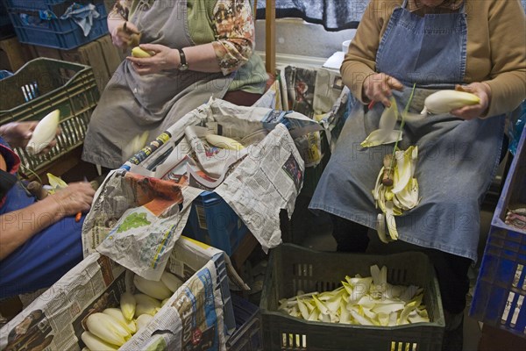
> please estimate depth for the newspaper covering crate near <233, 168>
1.79 m.
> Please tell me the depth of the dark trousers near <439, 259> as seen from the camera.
1.96 m.
